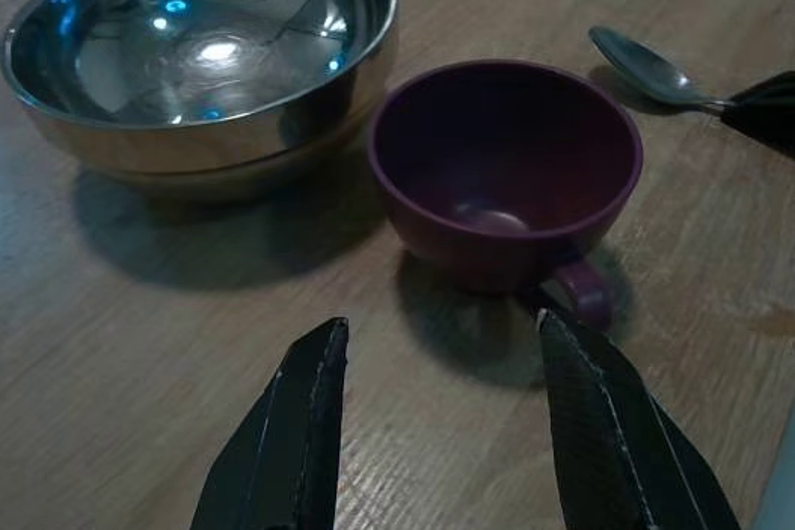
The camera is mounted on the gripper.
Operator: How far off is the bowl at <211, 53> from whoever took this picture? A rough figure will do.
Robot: 0.35 metres
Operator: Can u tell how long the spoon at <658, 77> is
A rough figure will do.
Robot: 0.08 metres
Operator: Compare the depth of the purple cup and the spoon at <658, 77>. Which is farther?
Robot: The spoon
